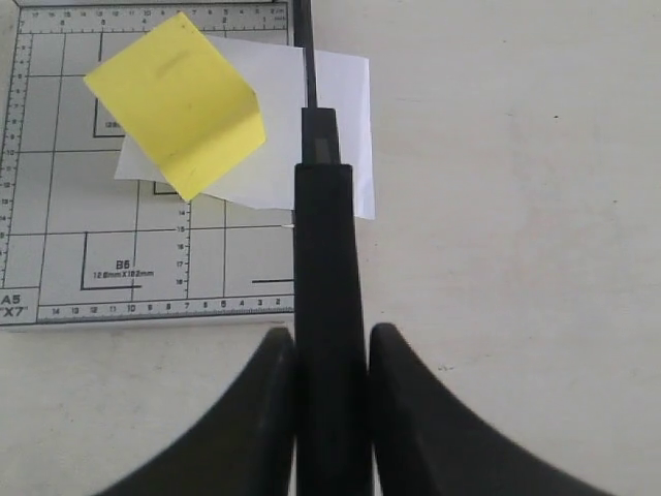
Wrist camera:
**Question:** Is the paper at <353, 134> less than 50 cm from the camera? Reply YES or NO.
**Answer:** YES

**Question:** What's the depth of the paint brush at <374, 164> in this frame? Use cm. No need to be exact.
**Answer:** Can't see any paint brush

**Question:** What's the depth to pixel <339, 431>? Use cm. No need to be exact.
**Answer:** Approximately 10 cm

